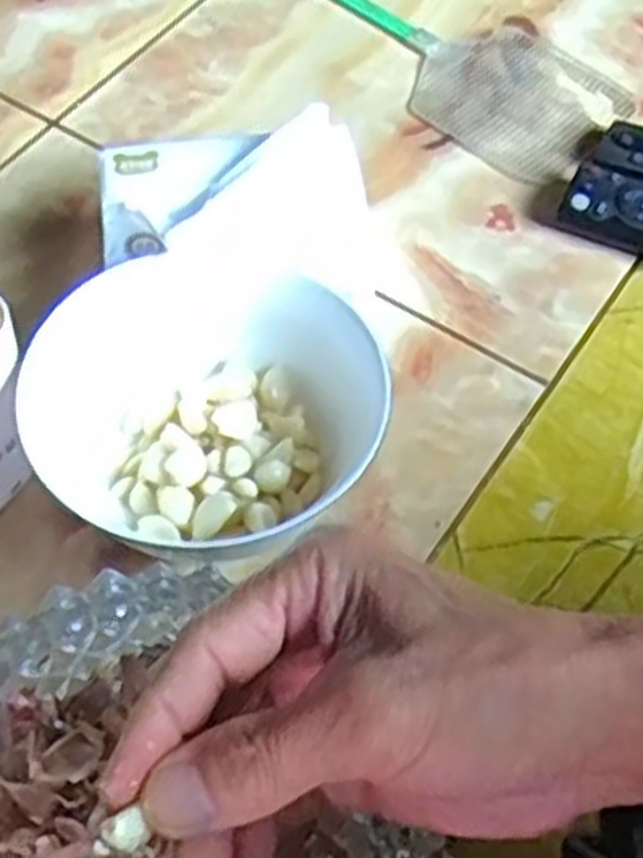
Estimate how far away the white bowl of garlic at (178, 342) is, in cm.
42.2
